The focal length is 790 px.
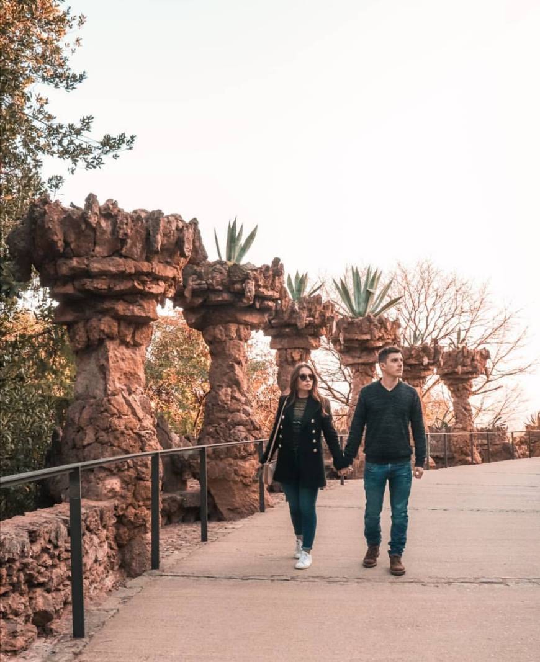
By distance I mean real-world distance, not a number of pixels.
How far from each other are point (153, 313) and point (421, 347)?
1551cm

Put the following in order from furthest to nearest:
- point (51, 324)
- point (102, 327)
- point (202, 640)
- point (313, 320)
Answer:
point (313, 320) → point (51, 324) → point (102, 327) → point (202, 640)

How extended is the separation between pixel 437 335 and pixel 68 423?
28.0 metres

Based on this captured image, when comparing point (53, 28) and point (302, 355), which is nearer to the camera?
point (53, 28)

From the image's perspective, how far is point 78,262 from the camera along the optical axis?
8.71 meters

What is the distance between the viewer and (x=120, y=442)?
898cm

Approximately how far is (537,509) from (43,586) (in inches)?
296

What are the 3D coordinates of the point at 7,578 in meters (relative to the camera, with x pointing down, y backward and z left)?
(1.59, -5.04, 1.68)

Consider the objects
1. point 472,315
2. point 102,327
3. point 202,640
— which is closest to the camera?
point 202,640

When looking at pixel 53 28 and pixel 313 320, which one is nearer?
pixel 53 28

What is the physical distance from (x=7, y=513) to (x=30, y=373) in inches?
68.9

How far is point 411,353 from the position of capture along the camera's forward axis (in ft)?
77.1

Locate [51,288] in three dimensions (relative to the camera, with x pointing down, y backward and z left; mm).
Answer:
(-497, -9109, 2531)

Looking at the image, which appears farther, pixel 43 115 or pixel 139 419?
pixel 43 115

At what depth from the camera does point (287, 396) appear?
271 inches

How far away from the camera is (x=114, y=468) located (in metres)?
8.94

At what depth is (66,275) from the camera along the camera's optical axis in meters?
8.84

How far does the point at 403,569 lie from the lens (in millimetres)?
6328

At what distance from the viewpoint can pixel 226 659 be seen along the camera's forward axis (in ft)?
13.9

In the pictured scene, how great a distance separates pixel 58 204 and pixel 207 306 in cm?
478

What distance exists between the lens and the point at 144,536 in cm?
884

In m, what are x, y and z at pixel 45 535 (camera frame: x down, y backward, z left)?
(1.52, -5.86, 1.67)

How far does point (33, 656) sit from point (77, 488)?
0.98 meters
